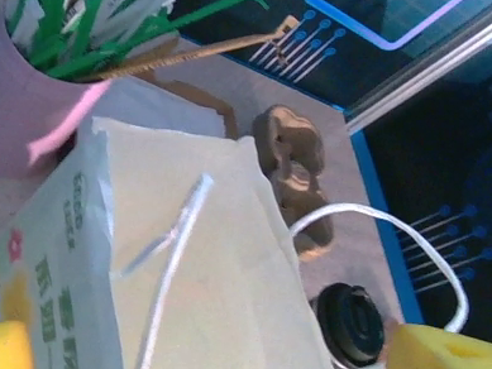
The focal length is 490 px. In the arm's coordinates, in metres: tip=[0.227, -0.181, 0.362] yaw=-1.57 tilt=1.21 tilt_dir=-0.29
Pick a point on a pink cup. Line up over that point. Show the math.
Pink cup: at (18, 114)
Where the gripper would land: below the picture
Gap right in the picture ≈ -0.005 m
Gap up in the picture ≈ 0.244 m
Picture right, in the arm's axes = (cos(yaw), sin(yaw)) = (cos(-1.57), sin(-1.57)) = (0.001, -1.000)
Picture up, in the arm's axes = (-sin(yaw), cos(yaw)) = (1.000, 0.001)
Move = gap right × picture right + gap up × picture up = -0.005 × (0.001, -1.000) + 0.244 × (1.000, 0.001) = (0.244, 0.005) m
New position = tip + move = (0.227, -0.181) + (0.244, 0.005) = (0.471, -0.176) m
Distance to move = √(0.244² + 0.005²) = 0.244 m
Lined up already (within 0.02 m)? 0.244 ≥ 0.02, so no
